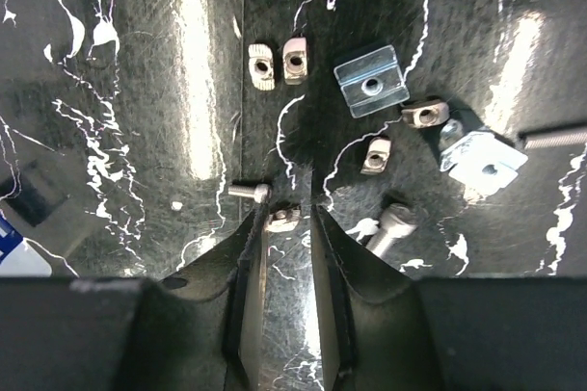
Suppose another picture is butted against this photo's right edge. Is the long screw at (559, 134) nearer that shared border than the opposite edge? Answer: Yes.
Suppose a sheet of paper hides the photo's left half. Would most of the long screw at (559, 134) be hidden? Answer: No.
